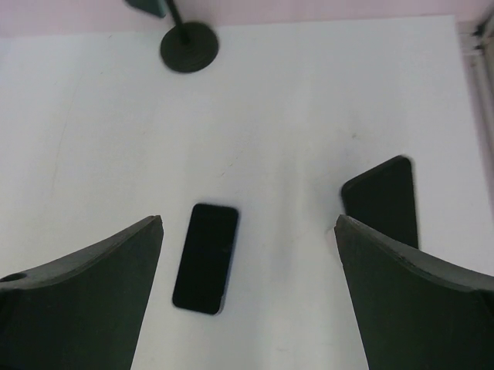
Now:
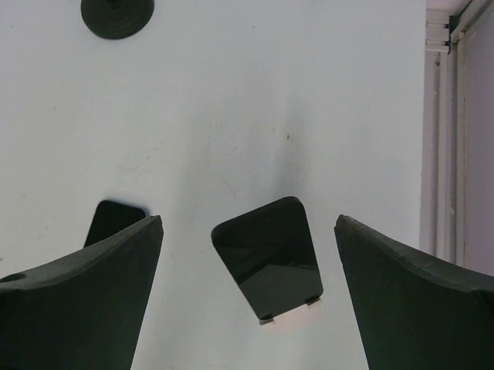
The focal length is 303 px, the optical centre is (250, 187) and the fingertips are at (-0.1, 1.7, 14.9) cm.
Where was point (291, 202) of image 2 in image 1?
[400, 160]
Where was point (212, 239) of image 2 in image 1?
[339, 198]
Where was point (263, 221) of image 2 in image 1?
[381, 177]
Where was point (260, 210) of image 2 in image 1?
[378, 168]
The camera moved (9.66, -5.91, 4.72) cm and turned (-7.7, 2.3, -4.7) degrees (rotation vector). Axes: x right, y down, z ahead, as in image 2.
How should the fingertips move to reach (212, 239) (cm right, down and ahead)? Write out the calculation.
Match in image 1: (339, 198)
Lens distortion: small
Without the rotation = (339, 198) rotated by (7.7, -2.3, 4.7) degrees = (327, 164)
Disparity in x = 327 - 212 = 115 px
Pixels from centre = 327 - 250 = 77 px
Depth = (focal length * move right - pixels from centre * move ahead) / disparity = (303 * 9.66 - 77 * 4.72) / 115 = (2926.98 - 363.44) / 115 = 2563.54 / 115 = 22.3 cm
Right of the camera = (x - centre x) * depth / focal length = (212 - 250) * 22.3 / 303 = -2.8 cm
Down from the camera = (y - centre y) * depth / focal length = (239 - 187) * 22.3 / 303 = 3.8 cm
Offset = (right, down, depth) - fingertips = (-2.8, 3.8, 22.3) - (-0.1, 1.7, 14.9) = (-2.7, 2.1, 7.4) cm
Would closing now pinch that exact spot? no
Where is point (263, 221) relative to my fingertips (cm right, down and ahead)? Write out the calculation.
Match in image 1: (381, 177)
Lens distortion: small
Without the rotation = (381, 177) rotated by (7.7, -2.3, 4.7) degrees = (370, 147)
Disparity in x = 370 - 263 = 107 px
Pixels from centre = 370 - 250 = 120 px
Depth = (focal length * move right - pixels from centre * move ahead) / disparity = (303 * 9.66 - 120 * 4.72) / 107 = (2926.98 - 566.4) / 107 = 2360.58 / 107 = 22.1 cm
Right of the camera = (x - centre x) * depth / focal length = (263 - 250) * 22.1 / 303 = 0.9 cm
Down from the camera = (y - centre y) * depth / focal length = (221 - 187) * 22.1 / 303 = 2.5 cm
Offset = (right, down, depth) - fingertips = (0.9, 2.5, 22.1) - (-0.1, 1.7, 14.9) = (1.0, 0.8, 7.2) cm
Would closing now pinch that exact spot? no
